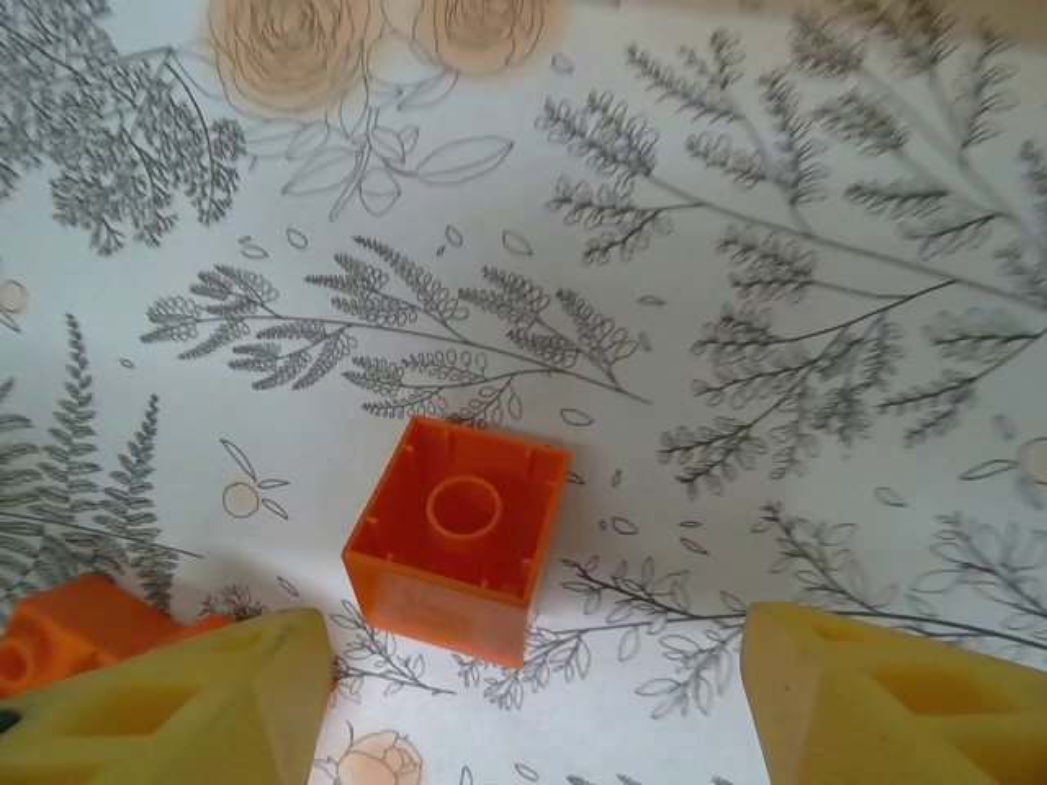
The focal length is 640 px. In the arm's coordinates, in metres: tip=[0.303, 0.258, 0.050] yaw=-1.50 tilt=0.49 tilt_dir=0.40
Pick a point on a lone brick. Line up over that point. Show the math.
Lone brick: pixel (458, 540)
Going straight down, the gripper lands at: (564, 571)
Error right in the picture ≈ -0.015 m
Error up in the picture ≈ 0.011 m
Picture right, in the arm's axes = (cos(yaw), sin(yaw)) = (cos(-1.50), sin(-1.50)) = (0.071, -0.997)
Picture up, in the arm's axes = (-sin(yaw), cos(yaw)) = (0.997, 0.071)
Move = error right · picture right + error up · picture up = -0.015 · (0.071, -0.997) + 0.011 · (0.997, 0.071) = (0.010, 0.016) m
New position = tip + move = (0.303, 0.258) + (0.010, 0.016) = (0.313, 0.274) m
Length of the move = √(0.010² + 0.016²) = 0.019 m
Lined up before moving (within 0.02 m)? 0.019 < 0.02, so yes
